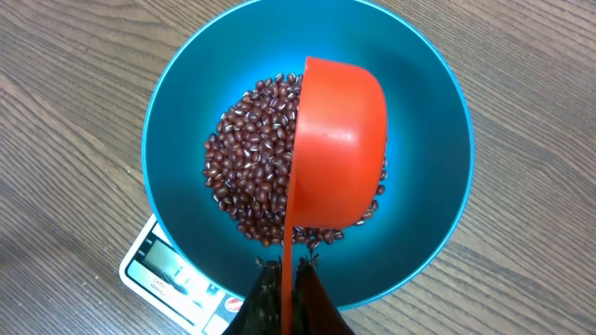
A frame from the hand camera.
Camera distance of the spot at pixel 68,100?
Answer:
26.5 centimeters
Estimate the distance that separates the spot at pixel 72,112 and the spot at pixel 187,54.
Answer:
17.2 centimeters
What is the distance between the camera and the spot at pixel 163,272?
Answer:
22.4 centimeters
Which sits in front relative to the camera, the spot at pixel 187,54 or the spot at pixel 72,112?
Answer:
the spot at pixel 187,54
